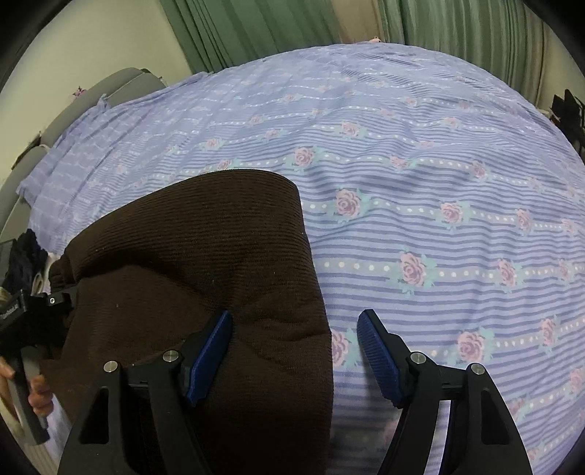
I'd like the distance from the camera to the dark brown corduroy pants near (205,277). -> 114 mm.
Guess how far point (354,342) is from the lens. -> 107 mm.
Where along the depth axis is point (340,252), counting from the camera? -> 133 mm.
